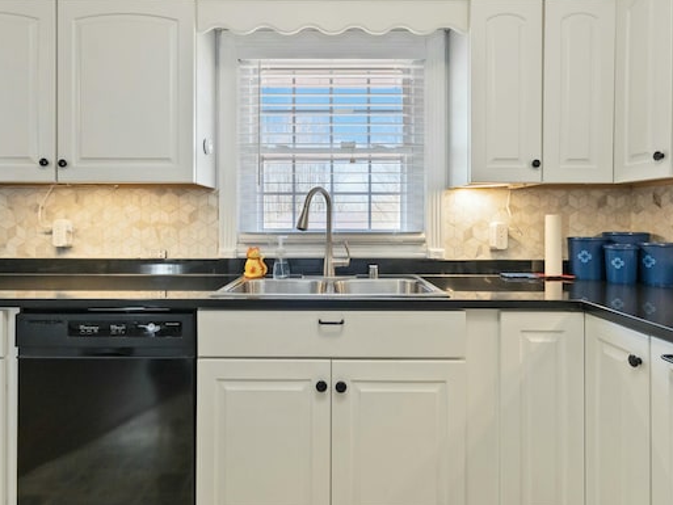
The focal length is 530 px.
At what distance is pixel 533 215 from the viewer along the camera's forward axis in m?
2.45

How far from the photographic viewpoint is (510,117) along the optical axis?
209 cm

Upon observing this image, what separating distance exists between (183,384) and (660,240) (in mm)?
2023

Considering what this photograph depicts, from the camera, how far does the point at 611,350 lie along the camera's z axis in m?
1.61

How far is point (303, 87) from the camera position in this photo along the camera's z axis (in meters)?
2.47

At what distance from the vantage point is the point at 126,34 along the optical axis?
204cm

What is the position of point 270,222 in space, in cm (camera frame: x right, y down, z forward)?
(-31, -14, 251)

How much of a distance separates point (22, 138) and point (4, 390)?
97 centimetres

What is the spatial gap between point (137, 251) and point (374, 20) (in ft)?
4.75

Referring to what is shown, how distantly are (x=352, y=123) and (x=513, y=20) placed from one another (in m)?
0.80

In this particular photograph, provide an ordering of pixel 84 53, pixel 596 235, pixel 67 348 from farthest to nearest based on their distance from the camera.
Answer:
pixel 596 235 → pixel 84 53 → pixel 67 348

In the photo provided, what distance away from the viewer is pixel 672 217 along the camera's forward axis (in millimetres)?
2191

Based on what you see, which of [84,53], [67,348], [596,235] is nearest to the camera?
[67,348]

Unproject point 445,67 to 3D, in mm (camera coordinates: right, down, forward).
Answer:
(505, -860, 2436)

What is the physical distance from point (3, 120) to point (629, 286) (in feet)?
8.38

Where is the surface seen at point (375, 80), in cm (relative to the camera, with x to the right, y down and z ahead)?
(18, -81, 246)

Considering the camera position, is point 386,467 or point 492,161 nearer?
point 386,467

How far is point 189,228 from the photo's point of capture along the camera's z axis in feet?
7.94

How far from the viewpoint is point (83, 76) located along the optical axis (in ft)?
6.68

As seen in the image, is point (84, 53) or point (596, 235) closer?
point (84, 53)

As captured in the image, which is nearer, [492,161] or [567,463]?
[567,463]

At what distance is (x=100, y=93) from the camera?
204 cm

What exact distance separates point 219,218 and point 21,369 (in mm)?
1021
